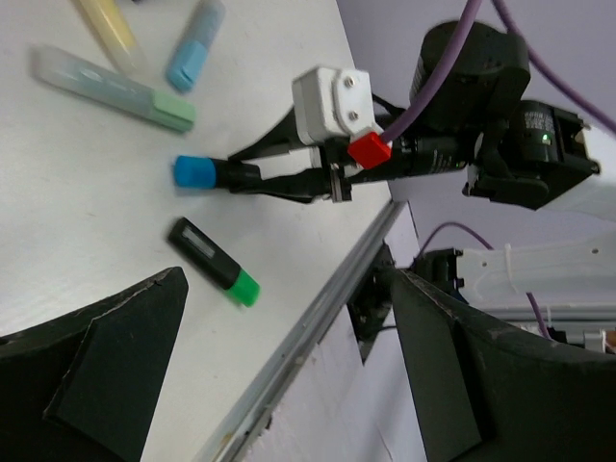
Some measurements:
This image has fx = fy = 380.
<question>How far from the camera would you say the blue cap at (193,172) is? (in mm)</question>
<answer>It's 307 mm away.</answer>
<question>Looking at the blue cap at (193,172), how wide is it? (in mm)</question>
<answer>It measures about 24 mm.</answer>
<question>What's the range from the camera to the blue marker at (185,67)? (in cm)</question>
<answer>Looks like 31.3 cm.</answer>
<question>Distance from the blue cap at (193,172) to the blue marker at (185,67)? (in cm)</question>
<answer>Close to 8.9 cm.</answer>
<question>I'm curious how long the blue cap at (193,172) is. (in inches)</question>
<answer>I'd guess 1.4 in.</answer>
